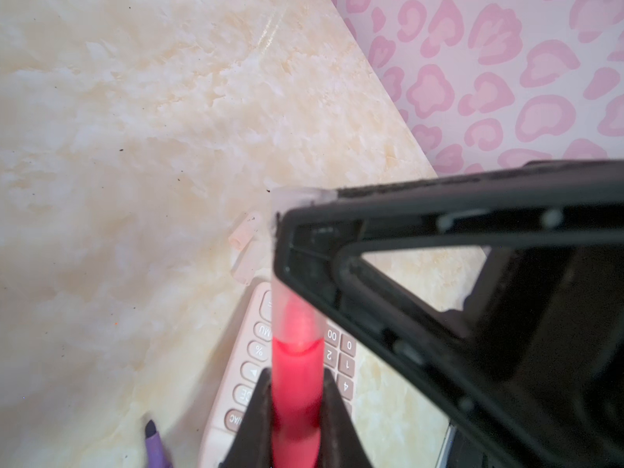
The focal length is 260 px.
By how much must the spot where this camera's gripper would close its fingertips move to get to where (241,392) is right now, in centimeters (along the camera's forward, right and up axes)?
(7.9, -4.0, -4.8)

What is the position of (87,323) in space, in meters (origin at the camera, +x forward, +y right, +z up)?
(0.155, -0.141, -0.053)

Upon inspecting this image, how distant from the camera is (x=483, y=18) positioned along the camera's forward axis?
17.98 inches

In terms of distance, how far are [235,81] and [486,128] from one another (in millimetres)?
462

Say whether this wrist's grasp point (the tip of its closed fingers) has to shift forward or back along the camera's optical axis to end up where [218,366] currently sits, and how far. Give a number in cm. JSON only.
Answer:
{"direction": "forward", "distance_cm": 9.7}

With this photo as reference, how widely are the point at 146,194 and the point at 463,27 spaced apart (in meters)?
0.568

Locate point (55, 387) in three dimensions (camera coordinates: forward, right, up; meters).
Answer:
(0.138, -0.145, -0.081)

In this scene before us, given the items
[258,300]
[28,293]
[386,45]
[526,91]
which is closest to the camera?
[28,293]

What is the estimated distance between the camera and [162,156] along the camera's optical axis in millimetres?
218

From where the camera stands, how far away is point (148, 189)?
7.95 inches

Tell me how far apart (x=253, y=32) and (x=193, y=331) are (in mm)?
360

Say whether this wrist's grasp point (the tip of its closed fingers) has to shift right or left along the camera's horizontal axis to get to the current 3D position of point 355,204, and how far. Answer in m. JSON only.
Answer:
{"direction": "right", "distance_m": 0.016}

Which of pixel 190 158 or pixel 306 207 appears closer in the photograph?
pixel 306 207

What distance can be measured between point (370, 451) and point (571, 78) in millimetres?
562

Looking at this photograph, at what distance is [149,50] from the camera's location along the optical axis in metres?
0.245

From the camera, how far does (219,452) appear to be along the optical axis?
0.493 feet

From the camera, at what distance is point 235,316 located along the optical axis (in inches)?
8.28

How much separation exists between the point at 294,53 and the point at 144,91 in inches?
9.48

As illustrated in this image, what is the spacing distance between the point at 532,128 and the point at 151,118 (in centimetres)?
57.8

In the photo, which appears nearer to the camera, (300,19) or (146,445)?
(146,445)

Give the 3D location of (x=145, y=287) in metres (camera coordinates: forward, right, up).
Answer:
(0.179, -0.119, -0.036)

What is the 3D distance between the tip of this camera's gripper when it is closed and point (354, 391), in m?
0.164

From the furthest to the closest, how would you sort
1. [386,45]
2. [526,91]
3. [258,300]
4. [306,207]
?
[386,45], [526,91], [258,300], [306,207]

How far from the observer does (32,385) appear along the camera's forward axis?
0.133 meters

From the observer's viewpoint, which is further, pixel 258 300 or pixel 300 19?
pixel 300 19

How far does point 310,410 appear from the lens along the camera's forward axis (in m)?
0.071

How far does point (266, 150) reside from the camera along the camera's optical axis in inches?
11.45
